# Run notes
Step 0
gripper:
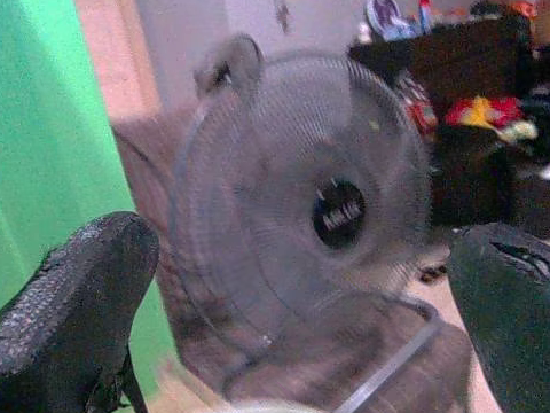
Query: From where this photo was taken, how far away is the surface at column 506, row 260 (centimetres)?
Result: 7.8 cm.
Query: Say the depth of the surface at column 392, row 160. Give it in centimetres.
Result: 63.5 cm.
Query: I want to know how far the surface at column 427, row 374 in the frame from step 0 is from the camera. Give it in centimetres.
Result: 71.5 cm.
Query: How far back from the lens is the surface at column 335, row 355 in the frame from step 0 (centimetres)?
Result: 76.2 cm.
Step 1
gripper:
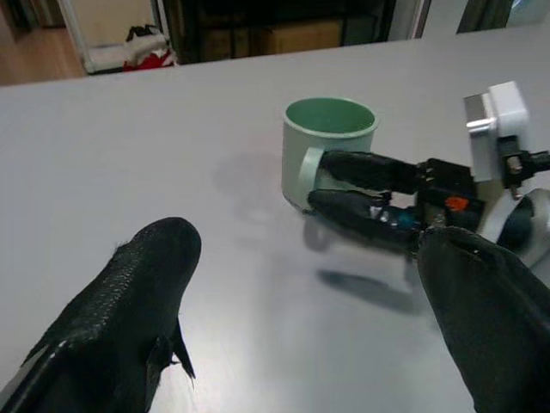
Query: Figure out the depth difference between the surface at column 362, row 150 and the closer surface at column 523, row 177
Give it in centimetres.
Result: 10.7 cm.
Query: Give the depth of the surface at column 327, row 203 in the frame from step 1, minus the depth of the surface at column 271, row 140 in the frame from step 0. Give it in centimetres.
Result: -32.4 cm.
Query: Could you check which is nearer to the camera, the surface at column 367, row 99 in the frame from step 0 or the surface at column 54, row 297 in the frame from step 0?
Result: The surface at column 54, row 297 in the frame from step 0.
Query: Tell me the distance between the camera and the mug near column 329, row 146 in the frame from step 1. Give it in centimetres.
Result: 27.0 cm.
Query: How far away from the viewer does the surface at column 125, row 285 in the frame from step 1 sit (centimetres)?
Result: 6.6 cm.
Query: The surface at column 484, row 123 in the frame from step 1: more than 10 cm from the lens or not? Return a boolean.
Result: True
